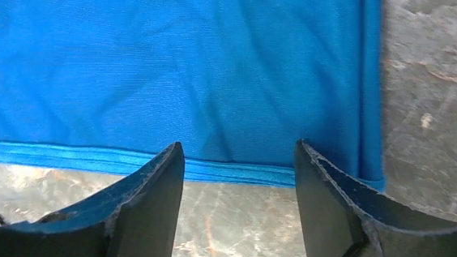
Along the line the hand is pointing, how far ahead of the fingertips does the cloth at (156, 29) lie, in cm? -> Estimated 5.8 centimetres.
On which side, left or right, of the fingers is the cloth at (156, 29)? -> left
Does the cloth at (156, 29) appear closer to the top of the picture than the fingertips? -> Yes.
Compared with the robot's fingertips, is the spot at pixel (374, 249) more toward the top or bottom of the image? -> The spot at pixel (374, 249) is nearer the bottom of the image than the robot's fingertips.
